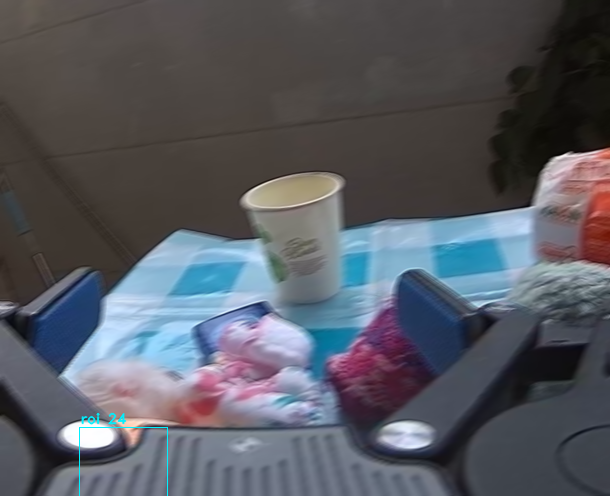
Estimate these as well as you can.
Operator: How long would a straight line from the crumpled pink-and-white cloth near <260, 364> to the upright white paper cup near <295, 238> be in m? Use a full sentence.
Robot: A straight line from the crumpled pink-and-white cloth near <260, 364> to the upright white paper cup near <295, 238> would be 0.118 metres long.
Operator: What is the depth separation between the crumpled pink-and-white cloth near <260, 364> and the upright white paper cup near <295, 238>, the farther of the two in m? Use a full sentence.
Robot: Subtracting the depth of the crumpled pink-and-white cloth near <260, 364> from that of the upright white paper cup near <295, 238> gives 0.096 metres.
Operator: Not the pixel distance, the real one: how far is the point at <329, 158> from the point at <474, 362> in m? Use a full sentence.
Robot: The distance from the point at <329, 158> to the point at <474, 362> is 0.947 metres.
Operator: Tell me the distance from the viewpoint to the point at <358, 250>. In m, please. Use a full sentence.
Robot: From the viewpoint of this photo, the point at <358, 250> is 0.456 metres away.
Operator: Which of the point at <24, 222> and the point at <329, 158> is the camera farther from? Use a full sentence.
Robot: Of the point at <24, 222> and the point at <329, 158>, the more distant from the viewpoint is the point at <24, 222>.
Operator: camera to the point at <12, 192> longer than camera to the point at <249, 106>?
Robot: yes
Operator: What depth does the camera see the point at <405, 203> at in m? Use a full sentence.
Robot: In camera coordinates, the point at <405, 203> has a depth of 1.017 metres.
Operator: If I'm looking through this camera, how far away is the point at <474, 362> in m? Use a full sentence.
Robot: The camera is separated from the point at <474, 362> by 0.078 metres.
